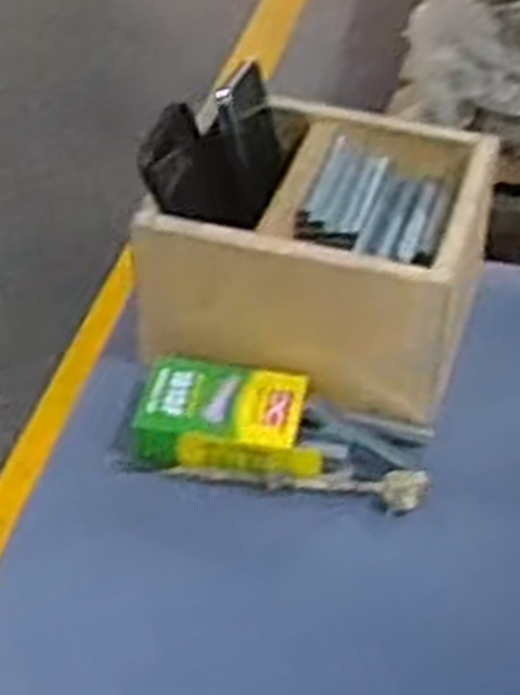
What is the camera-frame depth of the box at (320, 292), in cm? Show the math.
Edge pixels: (131, 221), (477, 288)
Physical size parallel to the image plane ≈ 26.0 cm
Size in pixels = √((477 − 131)² + (288 − 221)²) = 352 px
Focal length ≈ 1300 px
Depth = focal length × physical size ÷ size in pixels = 1300 × 26.0 ÷ 352 = 96.0 cm
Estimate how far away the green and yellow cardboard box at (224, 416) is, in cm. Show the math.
Edge pixels: (128, 448), (319, 456)
Physical size parallel to the image plane ≈ 13.3 cm
Size in pixels = √((319 − 128)² + (456 − 448)²) = 191 px
Depth = focal length × physical size ÷ size in pixels = 1300 × 13.3 ÷ 191 = 90.5 cm
